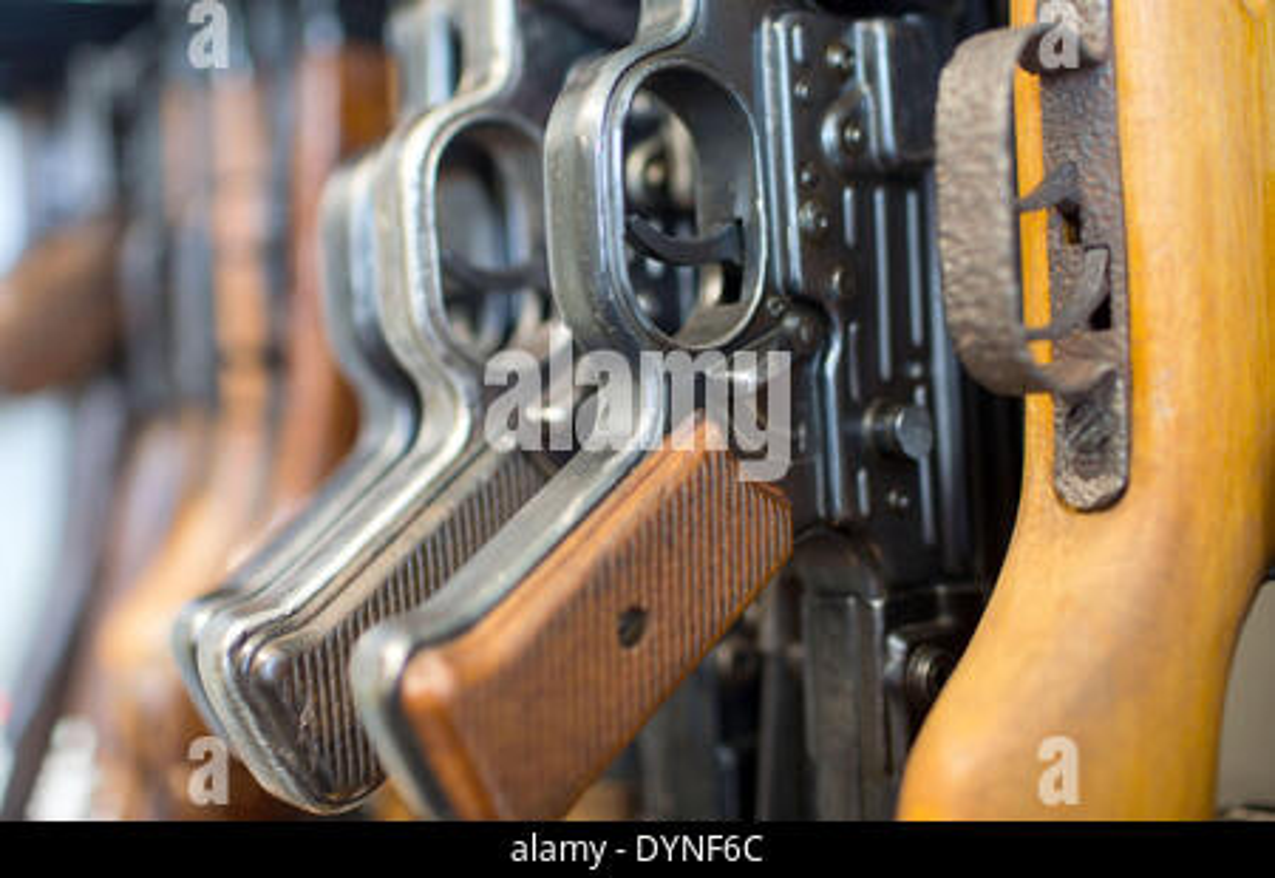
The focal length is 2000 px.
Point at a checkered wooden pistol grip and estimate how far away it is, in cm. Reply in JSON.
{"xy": [596, 635], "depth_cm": 40.9}
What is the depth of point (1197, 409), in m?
0.412
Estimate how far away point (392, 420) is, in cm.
52.2
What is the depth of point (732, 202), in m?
0.465
